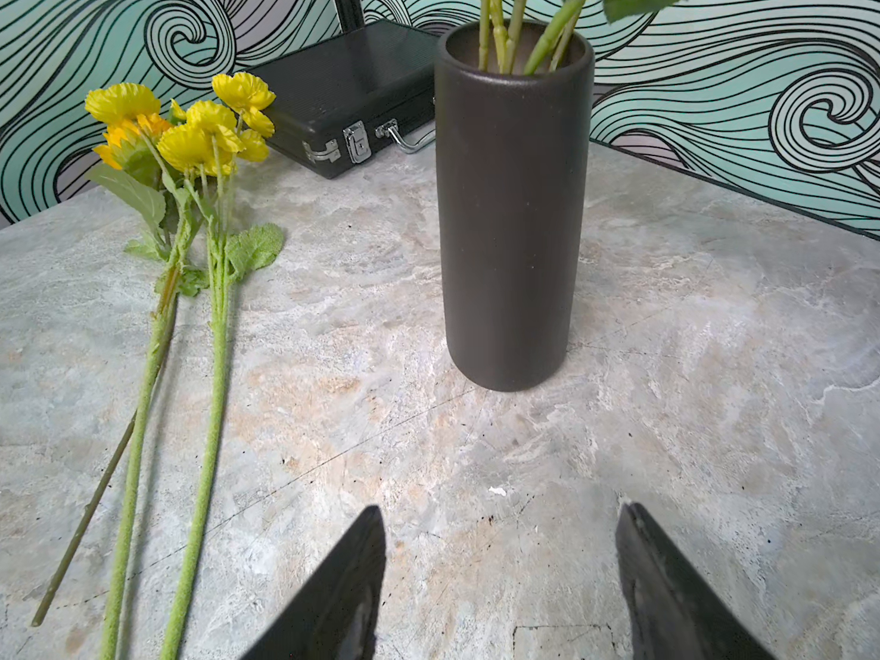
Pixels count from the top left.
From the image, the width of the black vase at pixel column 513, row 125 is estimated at 0.081 meters.
